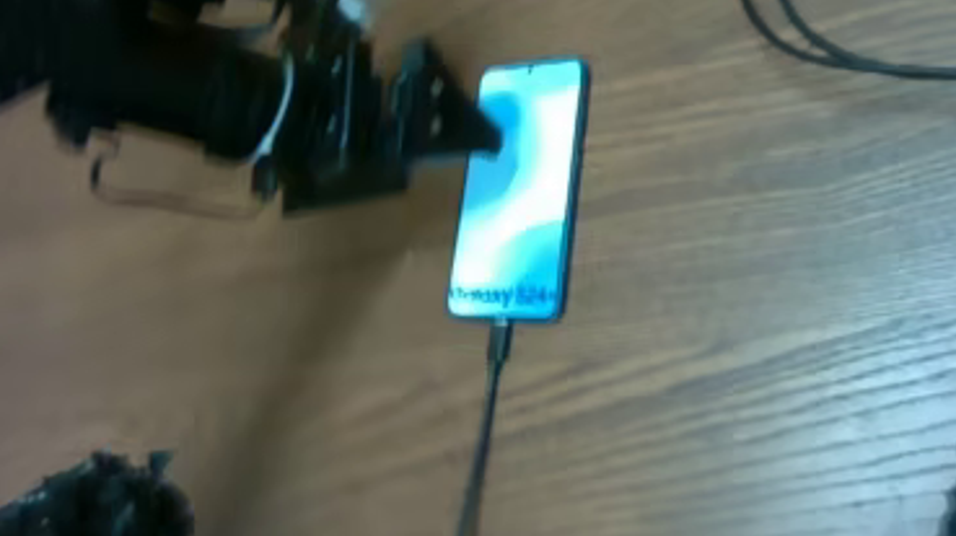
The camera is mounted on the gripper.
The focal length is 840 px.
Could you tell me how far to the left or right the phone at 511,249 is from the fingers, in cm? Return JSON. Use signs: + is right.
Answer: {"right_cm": -3.0}
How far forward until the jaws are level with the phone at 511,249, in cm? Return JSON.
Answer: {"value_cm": 35.8}
